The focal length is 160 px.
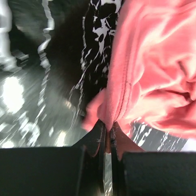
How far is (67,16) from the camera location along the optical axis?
0.150 meters

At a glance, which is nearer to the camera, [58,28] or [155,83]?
[58,28]

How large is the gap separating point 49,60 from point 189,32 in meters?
0.185

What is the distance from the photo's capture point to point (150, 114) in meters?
0.266

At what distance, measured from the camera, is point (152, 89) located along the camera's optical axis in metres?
0.225

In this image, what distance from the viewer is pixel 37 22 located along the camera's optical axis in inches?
5.52

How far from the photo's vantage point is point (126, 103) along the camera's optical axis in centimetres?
14.8

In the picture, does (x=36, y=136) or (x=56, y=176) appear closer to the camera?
(x=56, y=176)

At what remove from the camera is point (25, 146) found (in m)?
0.200

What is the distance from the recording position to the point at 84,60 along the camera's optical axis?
0.184 metres

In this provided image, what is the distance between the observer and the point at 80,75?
0.630 feet

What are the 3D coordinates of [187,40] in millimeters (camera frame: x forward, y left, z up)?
(209, -123, 79)

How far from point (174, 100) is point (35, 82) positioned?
0.687ft

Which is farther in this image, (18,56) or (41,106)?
(41,106)

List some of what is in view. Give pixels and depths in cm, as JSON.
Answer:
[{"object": "hem", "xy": [114, 110], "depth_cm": 13.8}]

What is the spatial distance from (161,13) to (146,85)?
92mm

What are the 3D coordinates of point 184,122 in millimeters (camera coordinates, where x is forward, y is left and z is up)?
(273, -156, -45)

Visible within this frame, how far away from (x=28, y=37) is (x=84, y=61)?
2.46 inches
